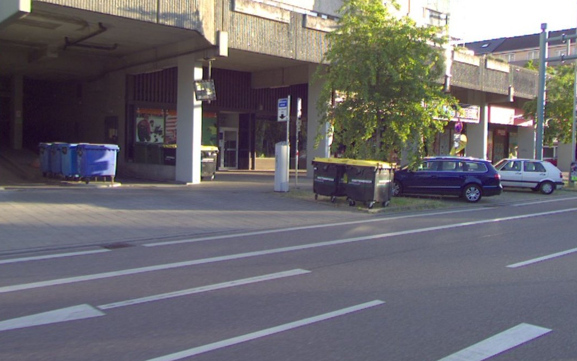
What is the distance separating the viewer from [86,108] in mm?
27337

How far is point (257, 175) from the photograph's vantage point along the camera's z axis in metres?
24.5

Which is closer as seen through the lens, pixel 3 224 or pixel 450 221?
pixel 3 224

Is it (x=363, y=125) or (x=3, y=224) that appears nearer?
(x=3, y=224)

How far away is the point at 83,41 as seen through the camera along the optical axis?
20523 millimetres

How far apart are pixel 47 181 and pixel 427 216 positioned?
13236 millimetres

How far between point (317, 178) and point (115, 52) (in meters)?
12.1

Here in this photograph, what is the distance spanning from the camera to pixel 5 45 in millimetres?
21725

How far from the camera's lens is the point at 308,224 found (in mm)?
12292

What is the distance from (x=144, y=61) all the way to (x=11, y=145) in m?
9.24

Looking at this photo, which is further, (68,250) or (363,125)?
(363,125)

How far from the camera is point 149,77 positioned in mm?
24511

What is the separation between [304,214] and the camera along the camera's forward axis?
13.8 meters

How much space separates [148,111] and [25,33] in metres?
6.70

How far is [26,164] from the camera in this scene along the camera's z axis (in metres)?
22.5

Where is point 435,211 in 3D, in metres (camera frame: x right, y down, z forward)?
(4.17, 0.82, 15.86)

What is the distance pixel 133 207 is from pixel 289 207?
4207 mm

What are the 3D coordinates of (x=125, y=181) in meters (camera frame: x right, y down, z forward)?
(-6.18, 0.02, 20.16)

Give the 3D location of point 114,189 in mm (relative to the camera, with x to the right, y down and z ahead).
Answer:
(-5415, 273, 16498)

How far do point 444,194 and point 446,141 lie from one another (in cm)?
2263

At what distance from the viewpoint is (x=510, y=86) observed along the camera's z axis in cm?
3328

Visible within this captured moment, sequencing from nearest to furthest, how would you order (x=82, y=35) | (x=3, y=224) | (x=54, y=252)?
(x=54, y=252) → (x=3, y=224) → (x=82, y=35)

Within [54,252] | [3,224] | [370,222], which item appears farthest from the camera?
[370,222]
